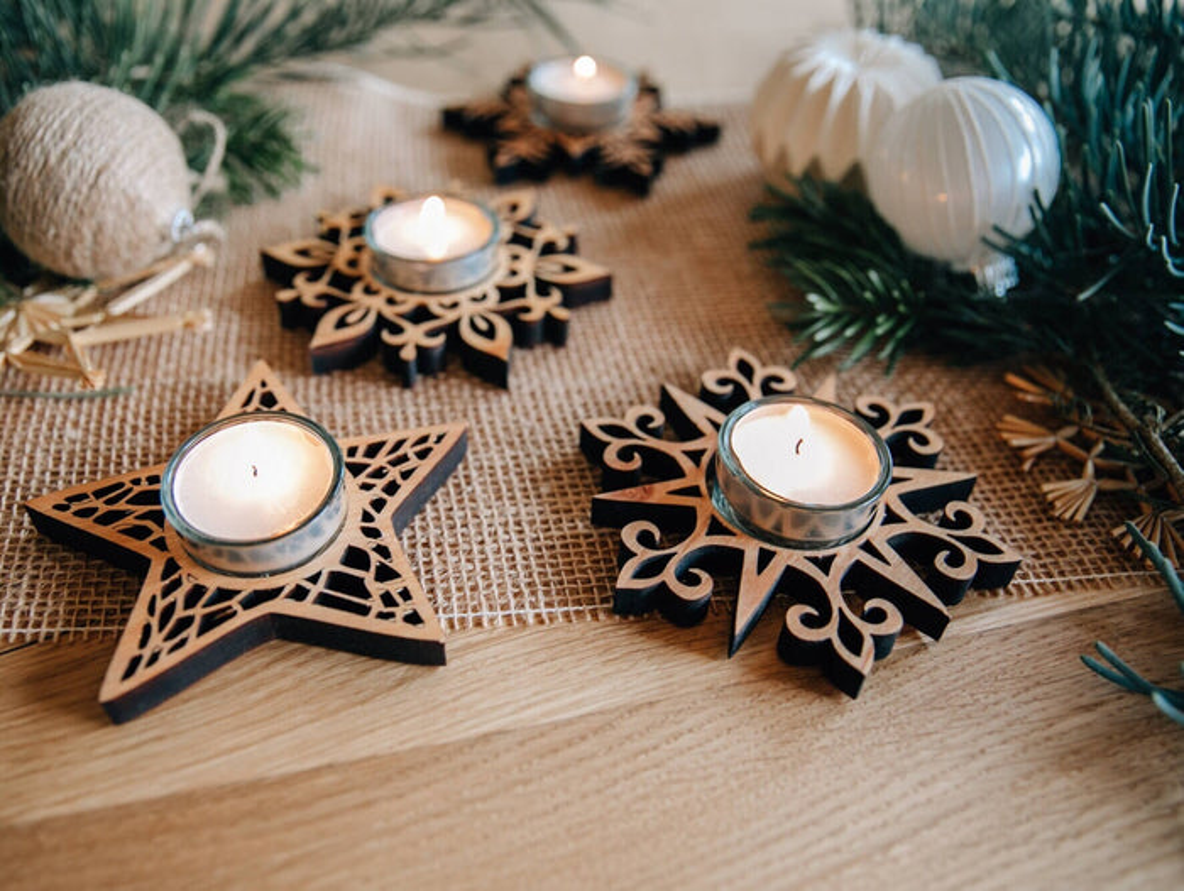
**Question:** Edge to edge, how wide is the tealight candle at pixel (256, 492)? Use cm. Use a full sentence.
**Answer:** A grasp on the tealight candle at pixel (256, 492) requires a jaw opening of about 4.2 cm.

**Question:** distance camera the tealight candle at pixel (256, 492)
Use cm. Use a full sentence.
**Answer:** The tealight candle at pixel (256, 492) sits 31.2 cm from the camera.

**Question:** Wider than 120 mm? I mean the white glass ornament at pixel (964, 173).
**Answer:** no

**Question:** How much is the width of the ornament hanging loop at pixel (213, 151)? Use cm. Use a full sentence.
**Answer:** The real-world width of the ornament hanging loop at pixel (213, 151) is close to 1.5 cm.

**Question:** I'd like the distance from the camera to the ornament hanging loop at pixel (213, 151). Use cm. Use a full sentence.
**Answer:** Looking through the camera, the ornament hanging loop at pixel (213, 151) is about 41.5 cm away.

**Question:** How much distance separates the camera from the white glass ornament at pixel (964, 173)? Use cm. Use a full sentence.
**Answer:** From where the picture was taken, the white glass ornament at pixel (964, 173) is about 36.1 cm away.

